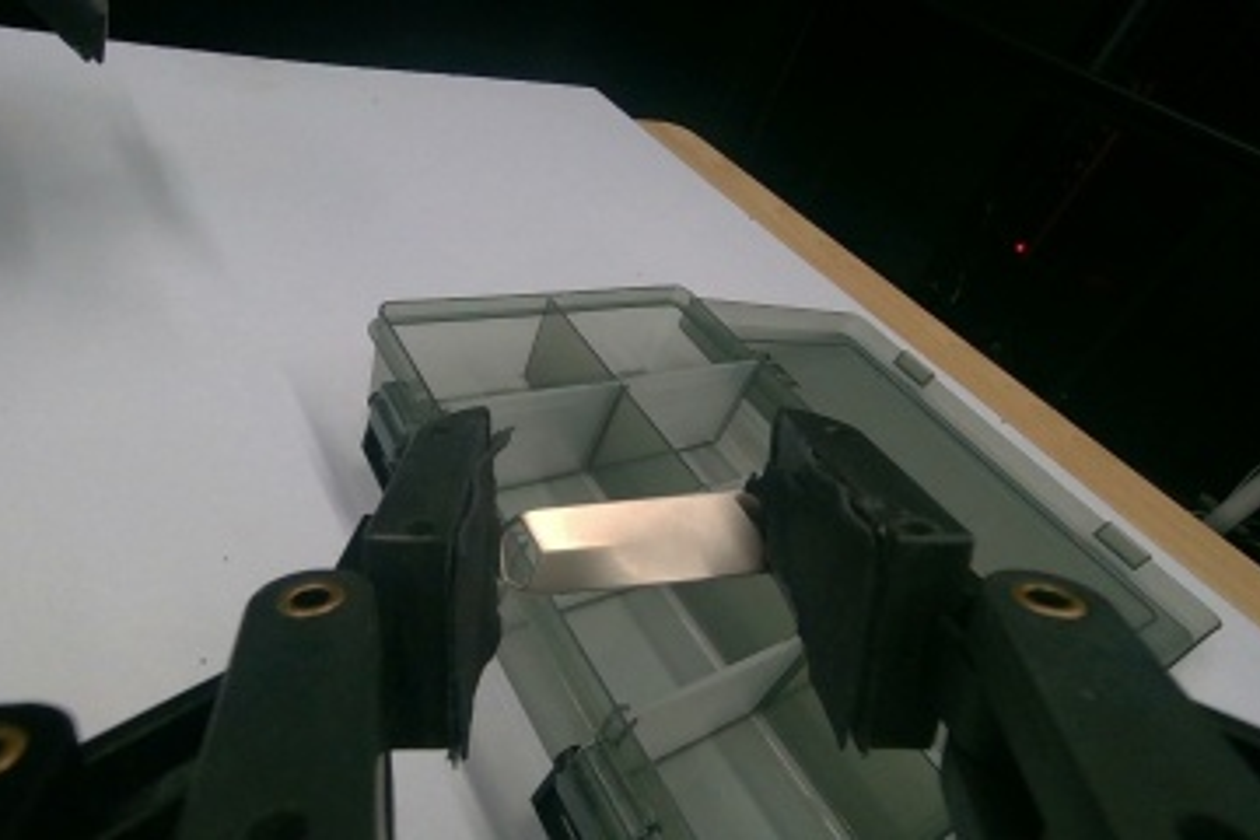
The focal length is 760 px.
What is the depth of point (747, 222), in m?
0.490
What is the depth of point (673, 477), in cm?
22.9
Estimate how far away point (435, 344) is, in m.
0.254
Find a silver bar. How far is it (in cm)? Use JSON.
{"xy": [684, 537], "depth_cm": 9.2}
